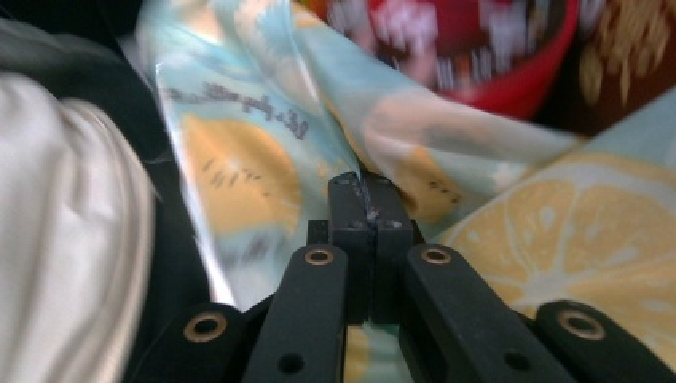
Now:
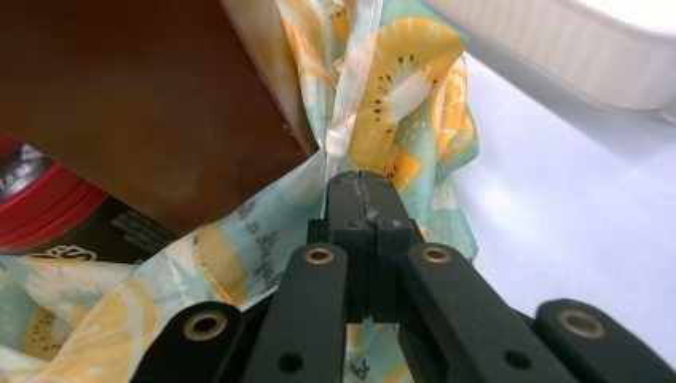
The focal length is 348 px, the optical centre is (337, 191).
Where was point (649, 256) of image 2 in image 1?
out of view
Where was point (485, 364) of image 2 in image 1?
on the gripper
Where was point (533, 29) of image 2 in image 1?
out of view
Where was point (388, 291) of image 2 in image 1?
on the gripper
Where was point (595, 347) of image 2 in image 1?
on the gripper
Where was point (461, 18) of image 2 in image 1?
out of view
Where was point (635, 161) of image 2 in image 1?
out of view
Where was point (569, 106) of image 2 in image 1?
out of view
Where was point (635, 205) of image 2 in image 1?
out of view
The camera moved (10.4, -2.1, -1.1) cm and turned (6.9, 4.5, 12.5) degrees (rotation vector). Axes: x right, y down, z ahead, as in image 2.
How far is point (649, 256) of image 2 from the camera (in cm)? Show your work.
Same point in image 1: out of view, so can't triangulate
Estimated depth: about 10.8 cm
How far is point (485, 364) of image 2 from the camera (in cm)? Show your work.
Same point in image 1: it moves with the camera, so can't triangulate
Estimated depth: about 4.5 cm
